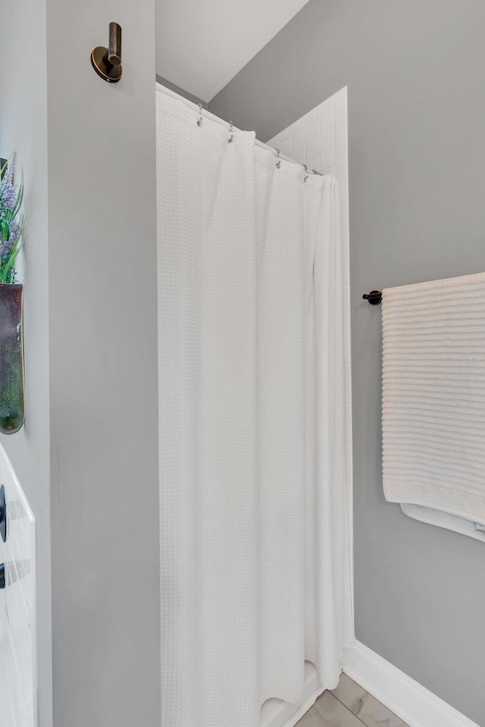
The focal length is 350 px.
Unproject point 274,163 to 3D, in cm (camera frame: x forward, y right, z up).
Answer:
(113, 10, 63)

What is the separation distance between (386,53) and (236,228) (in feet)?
2.80

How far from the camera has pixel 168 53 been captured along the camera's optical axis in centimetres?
174

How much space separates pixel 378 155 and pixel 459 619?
1.51m

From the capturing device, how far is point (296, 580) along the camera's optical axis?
1.11m

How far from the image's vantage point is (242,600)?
964 mm

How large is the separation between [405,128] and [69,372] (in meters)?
1.29

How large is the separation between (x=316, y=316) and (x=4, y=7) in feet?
3.80

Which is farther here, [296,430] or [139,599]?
[296,430]

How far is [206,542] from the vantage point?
966 mm

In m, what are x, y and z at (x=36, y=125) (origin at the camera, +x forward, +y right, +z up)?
(0.52, -0.30, 0.35)

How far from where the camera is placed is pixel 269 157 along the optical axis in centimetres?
112

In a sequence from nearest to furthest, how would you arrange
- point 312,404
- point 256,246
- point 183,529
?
point 183,529
point 256,246
point 312,404

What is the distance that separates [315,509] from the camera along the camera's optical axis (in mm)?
1260

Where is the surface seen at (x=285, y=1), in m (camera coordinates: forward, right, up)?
(1.50, 0.18, 1.49)

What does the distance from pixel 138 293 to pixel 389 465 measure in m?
0.98

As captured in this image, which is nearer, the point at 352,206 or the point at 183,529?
the point at 183,529

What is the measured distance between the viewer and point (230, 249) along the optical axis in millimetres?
995

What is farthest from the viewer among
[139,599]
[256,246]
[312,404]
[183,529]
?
[312,404]

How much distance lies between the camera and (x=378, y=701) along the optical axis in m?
1.21

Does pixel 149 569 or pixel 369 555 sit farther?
pixel 369 555

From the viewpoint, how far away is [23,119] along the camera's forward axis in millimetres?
611

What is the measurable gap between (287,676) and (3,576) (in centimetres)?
91
